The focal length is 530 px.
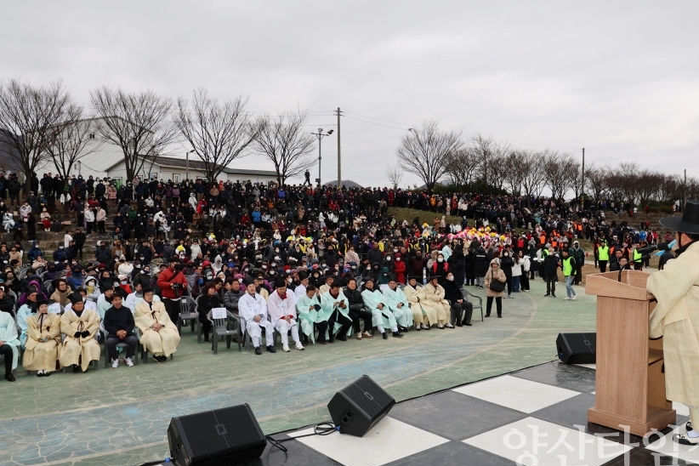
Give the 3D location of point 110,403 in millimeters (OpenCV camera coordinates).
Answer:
(-2904, 2076, 6488)

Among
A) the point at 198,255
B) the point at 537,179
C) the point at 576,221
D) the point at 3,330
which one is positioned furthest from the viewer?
the point at 537,179

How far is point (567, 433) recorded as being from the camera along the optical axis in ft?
15.4

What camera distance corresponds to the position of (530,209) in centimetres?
3631

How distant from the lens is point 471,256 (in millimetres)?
18809

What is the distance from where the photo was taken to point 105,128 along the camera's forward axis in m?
31.9

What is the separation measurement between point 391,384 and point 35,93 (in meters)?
26.2

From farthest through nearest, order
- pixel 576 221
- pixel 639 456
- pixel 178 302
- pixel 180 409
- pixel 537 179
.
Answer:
pixel 537 179 > pixel 576 221 > pixel 178 302 > pixel 180 409 > pixel 639 456

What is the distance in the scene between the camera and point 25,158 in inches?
1041

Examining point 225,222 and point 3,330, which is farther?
point 225,222

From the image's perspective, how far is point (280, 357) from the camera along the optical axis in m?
8.99

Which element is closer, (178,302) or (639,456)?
(639,456)

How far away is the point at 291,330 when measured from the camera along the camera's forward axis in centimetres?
999

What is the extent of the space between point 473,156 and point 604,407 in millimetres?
46022

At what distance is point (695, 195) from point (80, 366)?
6683 cm

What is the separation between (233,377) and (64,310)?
12.0 ft

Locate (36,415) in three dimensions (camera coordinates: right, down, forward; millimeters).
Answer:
(-3597, 2094, 6127)

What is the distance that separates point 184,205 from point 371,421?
19.4m

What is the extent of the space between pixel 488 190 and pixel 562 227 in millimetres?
15862

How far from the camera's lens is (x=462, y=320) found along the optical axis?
41.1 ft

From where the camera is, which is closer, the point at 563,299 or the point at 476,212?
the point at 563,299

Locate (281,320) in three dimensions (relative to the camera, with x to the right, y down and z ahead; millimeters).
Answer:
(-1236, 1595, 9702)

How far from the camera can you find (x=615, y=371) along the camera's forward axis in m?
4.63
